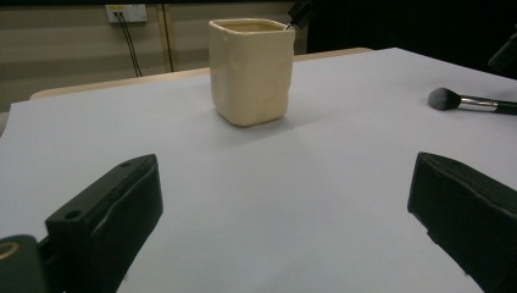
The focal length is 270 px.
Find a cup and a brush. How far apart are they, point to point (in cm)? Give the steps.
Cup: at (253, 70), depth ≈ 27.8 cm
Brush: at (470, 103), depth ≈ 38.0 cm
Gap across the image ≈ 31.3 cm
Depth gap = 38.0 - 27.8 = 10.2 cm
Distance = sqrt(gap across the image^2 + depth gap^2) = sqrt(31.3^2 + 10.2^2) = 32.9 cm
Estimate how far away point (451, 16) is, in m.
0.979
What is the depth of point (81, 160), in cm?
25.9
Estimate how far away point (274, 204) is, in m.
0.221
